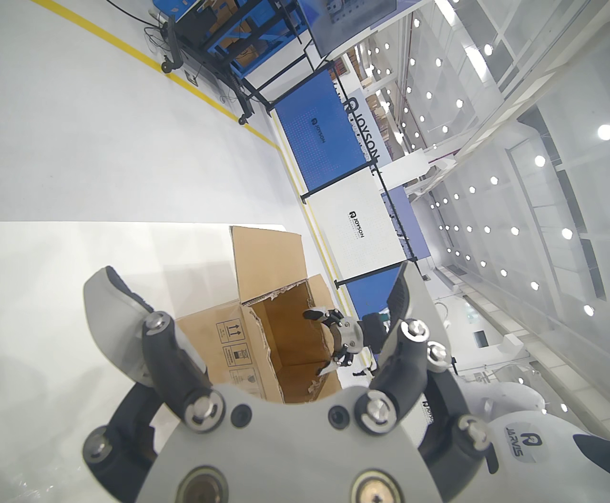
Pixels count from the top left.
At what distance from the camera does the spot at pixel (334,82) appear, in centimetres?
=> Estimated at 309.9 centimetres.
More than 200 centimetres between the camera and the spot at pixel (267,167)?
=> Yes
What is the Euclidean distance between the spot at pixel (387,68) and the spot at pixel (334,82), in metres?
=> That's roughly 3.541 metres.
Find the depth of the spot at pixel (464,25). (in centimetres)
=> 339.5 centimetres or so.
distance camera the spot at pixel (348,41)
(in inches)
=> The spot at pixel (348,41) sits about 86.6 inches away.
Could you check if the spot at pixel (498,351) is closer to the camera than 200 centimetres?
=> No
